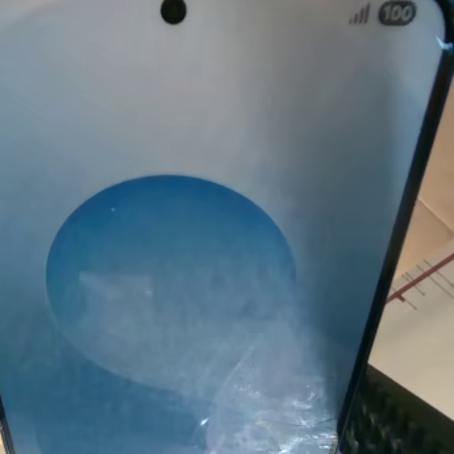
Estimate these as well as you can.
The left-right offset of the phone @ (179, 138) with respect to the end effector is 2 mm to the right.
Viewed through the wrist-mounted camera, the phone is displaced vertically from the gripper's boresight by 57 mm up.
